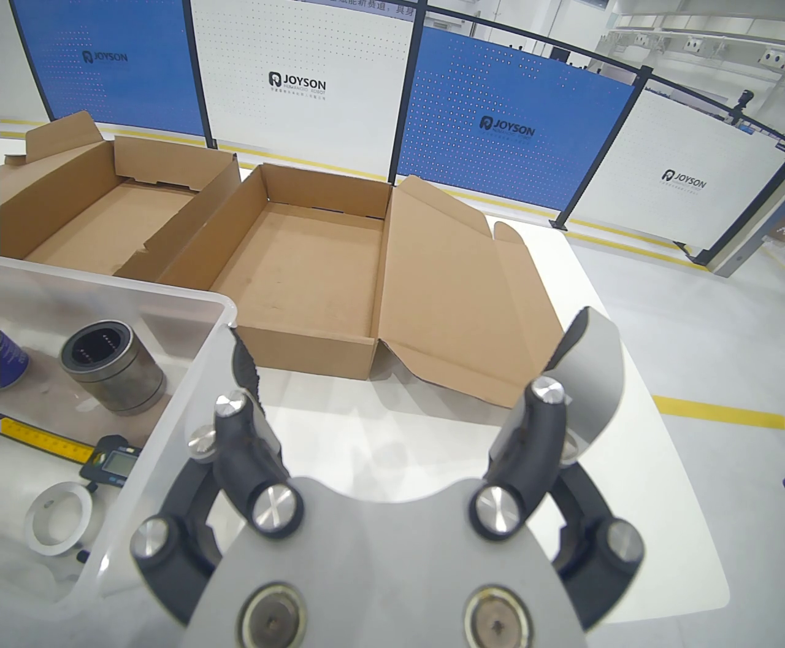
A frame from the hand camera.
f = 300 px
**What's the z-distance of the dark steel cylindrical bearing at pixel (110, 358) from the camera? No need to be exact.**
Approximately 20 centimeters

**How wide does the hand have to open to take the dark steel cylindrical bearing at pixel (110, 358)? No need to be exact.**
Approximately 5 centimeters

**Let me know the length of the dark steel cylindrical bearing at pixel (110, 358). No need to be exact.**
Approximately 8 centimeters

